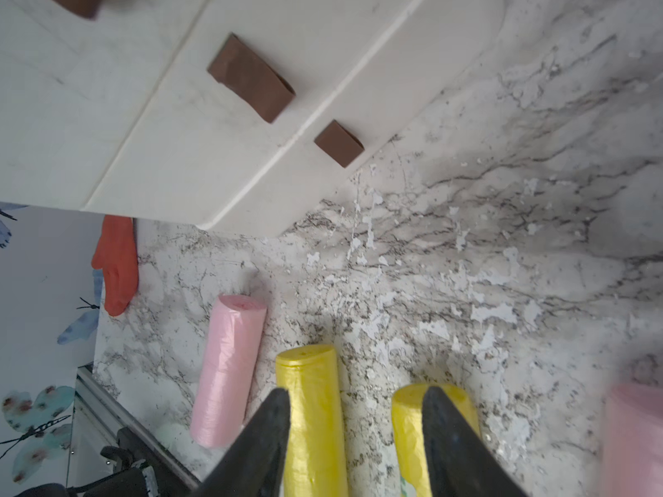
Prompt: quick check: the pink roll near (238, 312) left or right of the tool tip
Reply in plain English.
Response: Left, I think.

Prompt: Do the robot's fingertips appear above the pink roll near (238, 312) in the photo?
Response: No.

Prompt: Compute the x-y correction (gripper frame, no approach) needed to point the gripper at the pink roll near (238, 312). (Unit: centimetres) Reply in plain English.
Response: The alignment correction needed for the pink roll near (238, 312) in gripper coordinates is 10.2 centimeters to the left and 7.9 centimeters down.

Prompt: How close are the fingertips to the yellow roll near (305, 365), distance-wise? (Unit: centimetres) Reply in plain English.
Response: Looks like 12.6 centimeters.

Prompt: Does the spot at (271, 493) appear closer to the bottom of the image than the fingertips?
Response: Yes.

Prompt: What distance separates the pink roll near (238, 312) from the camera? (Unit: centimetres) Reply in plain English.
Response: Estimated at 25.8 centimeters.

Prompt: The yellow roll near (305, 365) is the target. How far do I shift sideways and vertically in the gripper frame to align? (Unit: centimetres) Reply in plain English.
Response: You'd move 3.3 centimeters to the left and 8.3 centimeters down.

